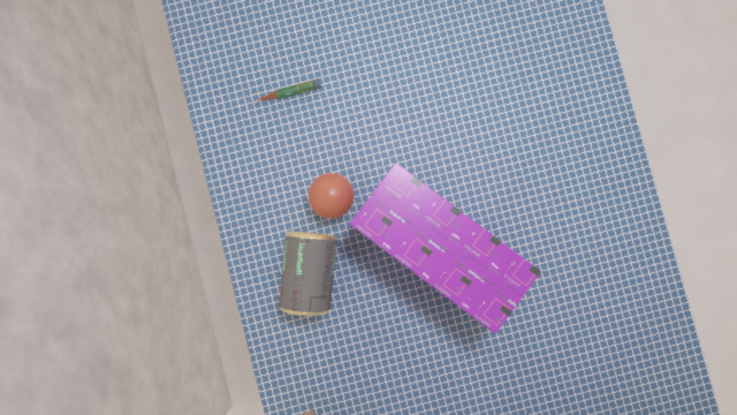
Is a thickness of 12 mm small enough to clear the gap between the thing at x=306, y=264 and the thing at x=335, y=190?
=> yes
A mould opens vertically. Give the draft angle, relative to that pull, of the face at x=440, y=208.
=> about 90 deg
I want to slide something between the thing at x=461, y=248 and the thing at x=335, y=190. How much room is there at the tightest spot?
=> about 15 mm
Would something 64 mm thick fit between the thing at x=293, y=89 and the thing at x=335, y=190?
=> yes
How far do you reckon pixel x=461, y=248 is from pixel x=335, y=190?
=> about 188 mm
